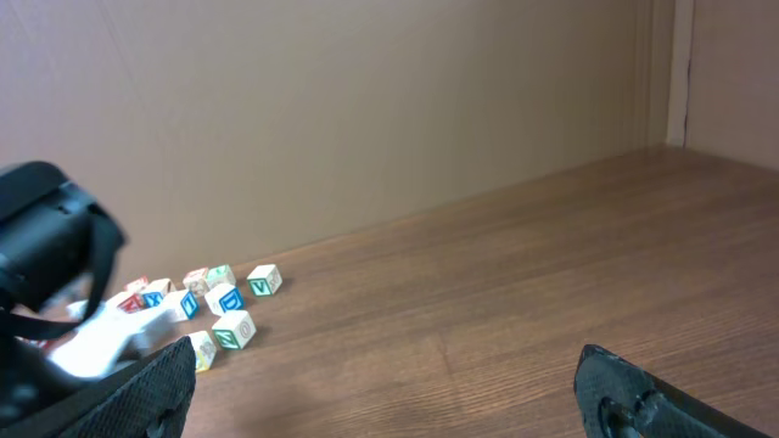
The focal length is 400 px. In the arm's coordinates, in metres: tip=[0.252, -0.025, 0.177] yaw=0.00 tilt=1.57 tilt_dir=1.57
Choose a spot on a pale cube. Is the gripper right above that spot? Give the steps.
Pale cube: at (223, 298)
Going straight down, the gripper lands: below the picture
Error right in the picture ≈ -0.249 m
Error up in the picture ≈ 0.330 m
Picture right, in the arm's axes = (cos(yaw), sin(yaw)) = (cos(0.00), sin(0.00)) = (1.000, 0.000)
Picture up, in the arm's axes = (-sin(yaw), cos(yaw)) = (0.000, 1.000)
Move = error right * picture right + error up * picture up = -0.249 * (1.000, 0.000) + 0.330 * (0.000, 1.000) = (-0.249, 0.330) m
Target = tip + move = (0.252, -0.025) + (-0.249, 0.330) = (0.003, 0.305) m
Length of the move = sqrt((-0.249)^2 + 0.330^2) = 0.413 m
Lined up (within 0.02 m)? 0.413 >= 0.02, so no
